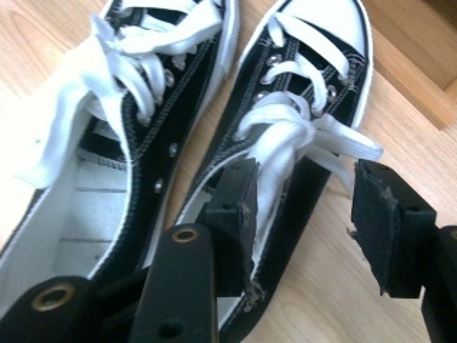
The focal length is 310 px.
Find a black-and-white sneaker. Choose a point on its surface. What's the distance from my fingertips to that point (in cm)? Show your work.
Where the fingertips would meet: at (299, 195), depth ~ 11.2 cm
Black-and-white sneaker: at (136, 85), depth ~ 13.5 cm
Ahead = object depth - fingertip depth = 13.5 - 11.2 = 2.3 cm
Right of the fingertips ~ -6.9 cm
Down from the fingertips ~ -4.6 cm
Straight-line distance = sqrt(ahead**2 + right**2 + down**2) = sqrt(2.3**2 + (-6.9)**2 + (-4.6)**2) = 8.6 cm
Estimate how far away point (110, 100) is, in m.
0.133
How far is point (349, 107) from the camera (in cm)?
19.8
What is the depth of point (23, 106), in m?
0.213
